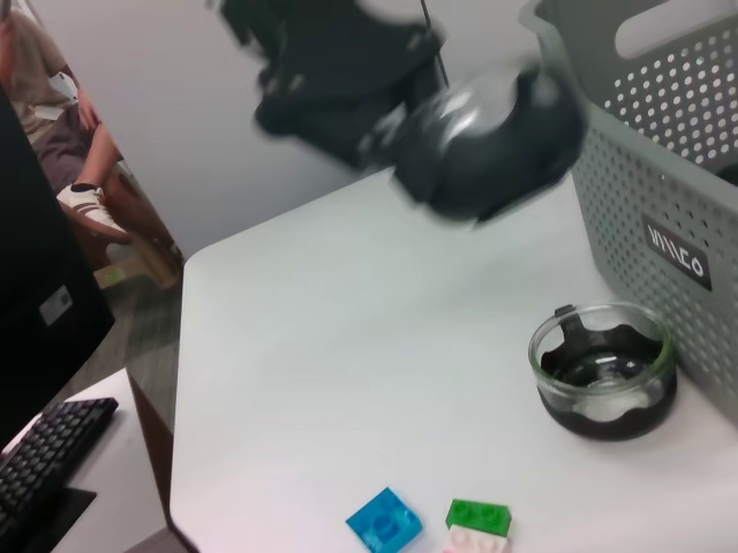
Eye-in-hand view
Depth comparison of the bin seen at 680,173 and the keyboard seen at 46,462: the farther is the keyboard.
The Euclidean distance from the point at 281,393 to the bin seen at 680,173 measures 0.328 meters.
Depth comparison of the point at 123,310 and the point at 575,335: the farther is the point at 123,310.
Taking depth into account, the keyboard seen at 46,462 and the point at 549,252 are 0.670 meters apart.
